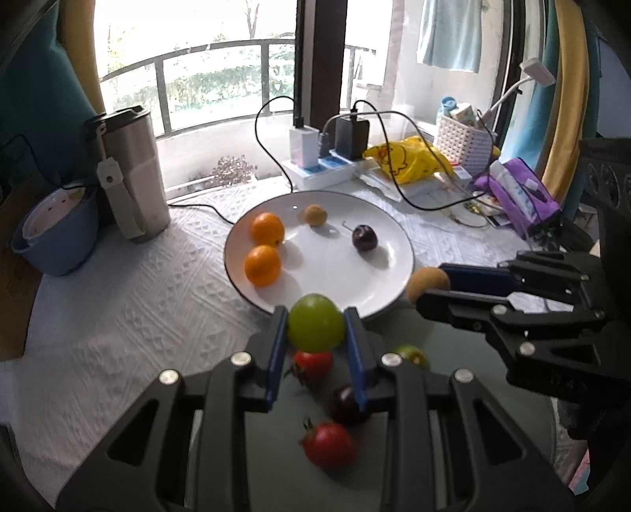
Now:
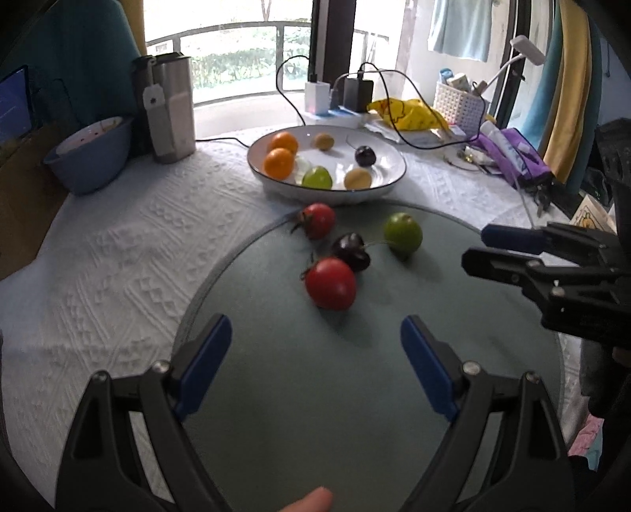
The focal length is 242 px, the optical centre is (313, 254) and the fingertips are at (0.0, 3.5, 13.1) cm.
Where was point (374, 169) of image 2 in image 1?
[375, 255]
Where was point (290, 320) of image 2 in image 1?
[293, 480]
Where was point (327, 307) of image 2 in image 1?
[328, 468]
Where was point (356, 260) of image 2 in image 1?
[357, 418]
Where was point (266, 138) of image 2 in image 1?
[248, 220]
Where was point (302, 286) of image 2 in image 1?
[301, 450]
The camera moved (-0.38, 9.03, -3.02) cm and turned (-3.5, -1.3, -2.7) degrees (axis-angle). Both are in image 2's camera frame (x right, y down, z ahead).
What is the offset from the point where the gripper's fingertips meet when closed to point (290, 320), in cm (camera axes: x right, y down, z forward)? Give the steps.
Match in image 1: (293, 480)
Lens distortion: too large to triangulate
Depth ~ 14.5 cm
Right of the camera = (x - centre x) * depth / focal length = (290 - 313) * 14.5 / 242 = -1.4 cm
Down from the camera = (y - centre y) * depth / focal length = (320 - 254) * 14.5 / 242 = 4.0 cm
From the fingertips = (right, down, depth) - fingertips = (-1.4, 4.0, 14.5) - (0.0, 3.5, 13.1) = (-1.4, 0.5, 1.4) cm
Would closing now pinch that exact spot? maybe
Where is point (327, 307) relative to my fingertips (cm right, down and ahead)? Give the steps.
Match in image 1: (328, 468)
Lens distortion: too large to triangulate
Depth ~ 13.9 cm
Right of the camera = (x - centre x) * depth / focal length = (327 - 313) * 13.9 / 242 = 0.8 cm
Down from the camera = (y - centre y) * depth / focal length = (307 - 254) * 13.9 / 242 = 3.0 cm
From the fingertips = (right, down, depth) - fingertips = (0.8, 3.0, 13.9) - (0.0, 3.5, 13.1) = (0.8, -0.5, 0.8) cm
Would closing now pinch that exact spot? maybe
